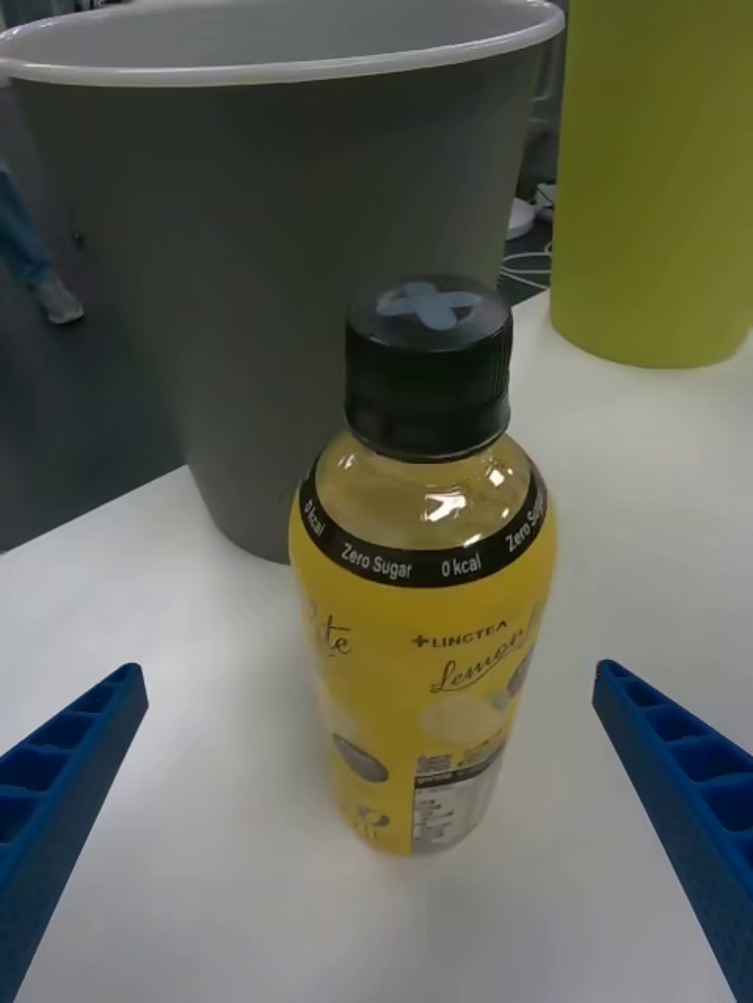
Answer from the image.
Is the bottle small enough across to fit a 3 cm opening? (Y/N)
N
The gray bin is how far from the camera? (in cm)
19.3 cm
